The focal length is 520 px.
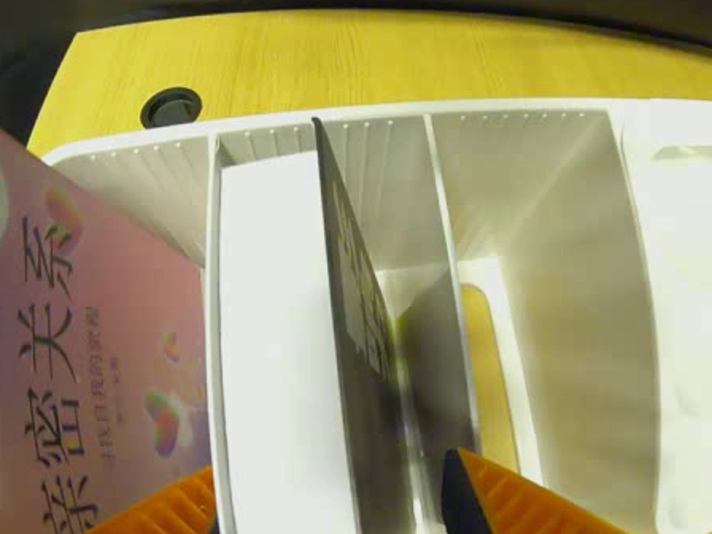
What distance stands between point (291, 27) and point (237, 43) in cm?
5.1

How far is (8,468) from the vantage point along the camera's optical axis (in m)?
0.095

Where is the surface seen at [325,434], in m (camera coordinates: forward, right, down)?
(0.092, -0.006, 0.036)

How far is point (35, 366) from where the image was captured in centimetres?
11.8

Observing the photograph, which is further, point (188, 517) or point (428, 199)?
point (428, 199)

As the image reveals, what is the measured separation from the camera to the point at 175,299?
0.223 m

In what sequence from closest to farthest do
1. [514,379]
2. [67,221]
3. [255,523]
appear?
[255,523]
[67,221]
[514,379]

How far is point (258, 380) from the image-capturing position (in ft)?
0.323

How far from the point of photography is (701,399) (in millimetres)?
178

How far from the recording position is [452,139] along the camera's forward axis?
20.8 centimetres

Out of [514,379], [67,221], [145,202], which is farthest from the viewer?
[514,379]

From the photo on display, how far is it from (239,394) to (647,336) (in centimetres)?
16.9

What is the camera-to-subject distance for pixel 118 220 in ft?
0.597

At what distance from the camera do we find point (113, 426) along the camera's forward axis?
14.9 cm

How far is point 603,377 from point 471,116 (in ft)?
0.524

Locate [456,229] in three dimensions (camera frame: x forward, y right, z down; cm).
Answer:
(30.8, 6.2, -2.6)

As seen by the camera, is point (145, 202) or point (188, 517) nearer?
point (188, 517)

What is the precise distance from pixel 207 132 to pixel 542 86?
34.0 centimetres

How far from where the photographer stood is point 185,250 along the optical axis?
25.2cm

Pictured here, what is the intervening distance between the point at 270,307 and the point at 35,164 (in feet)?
0.319

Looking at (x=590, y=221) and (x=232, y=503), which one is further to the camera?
(x=590, y=221)

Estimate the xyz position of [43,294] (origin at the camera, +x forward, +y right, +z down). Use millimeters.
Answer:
(128, -91, 10)

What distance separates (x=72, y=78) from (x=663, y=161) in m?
0.462
